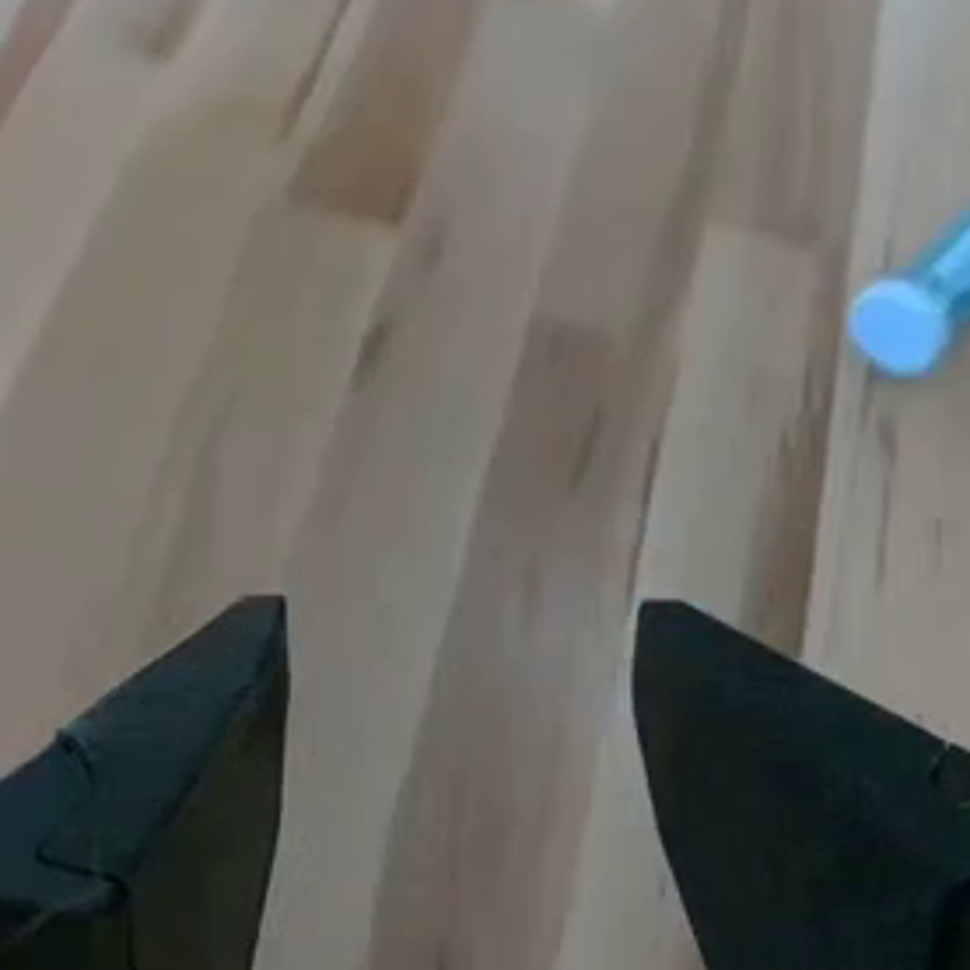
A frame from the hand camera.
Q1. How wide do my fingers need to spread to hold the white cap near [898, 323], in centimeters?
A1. 2.8 centimeters

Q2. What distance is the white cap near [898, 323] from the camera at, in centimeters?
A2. 30.8 centimeters

